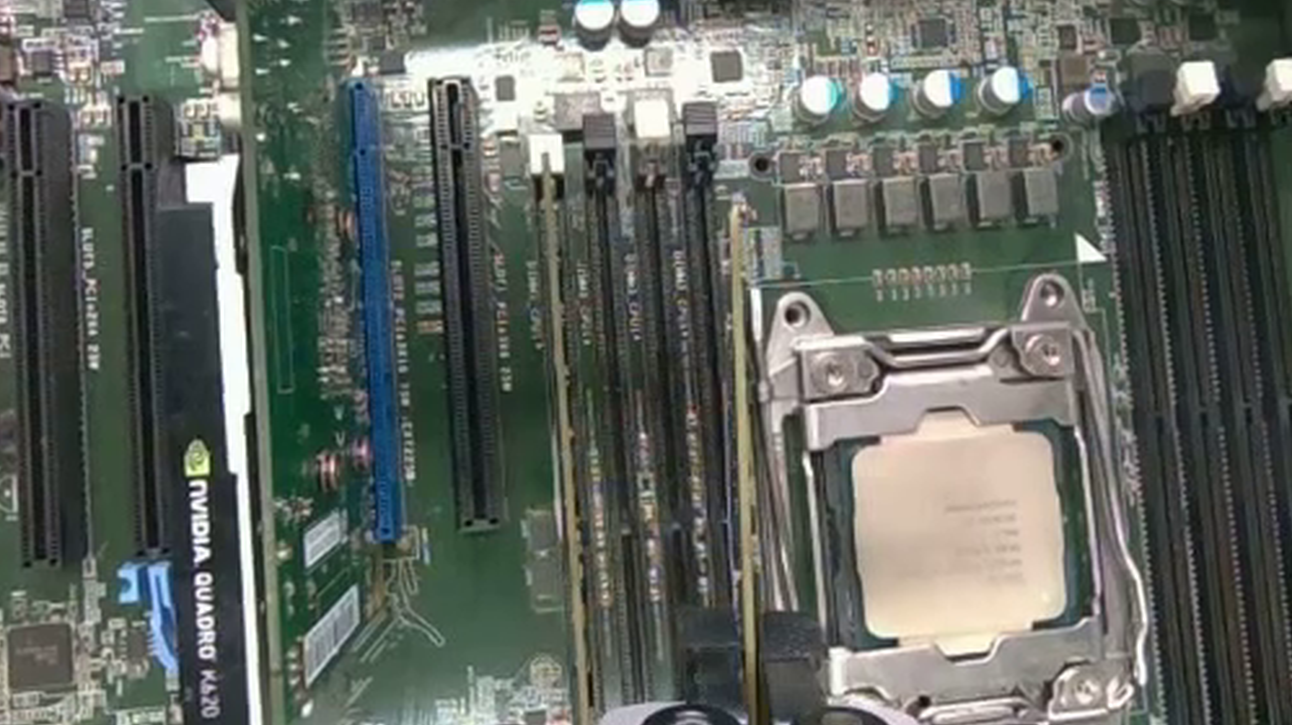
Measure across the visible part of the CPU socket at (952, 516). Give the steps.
Physical size ≈ 7.5 cm
Endpoints: (771, 529), (1122, 505)
Apparent size = √((1122 − 771)² + (529 − 505)²) = 352 px
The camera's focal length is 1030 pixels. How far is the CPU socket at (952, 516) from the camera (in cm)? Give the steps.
Depth = focal length × physical size ÷ apparent size = 1030 × 7.5 ÷ 352 = 21.9 cm
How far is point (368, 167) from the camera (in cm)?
20.2
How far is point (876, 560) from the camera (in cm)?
20.7
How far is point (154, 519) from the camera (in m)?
0.198
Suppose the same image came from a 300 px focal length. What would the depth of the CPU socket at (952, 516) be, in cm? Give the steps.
Depth = focal length × physical size ÷ apparent size = 300 × 7.5 ÷ 352 = 6.4 cm
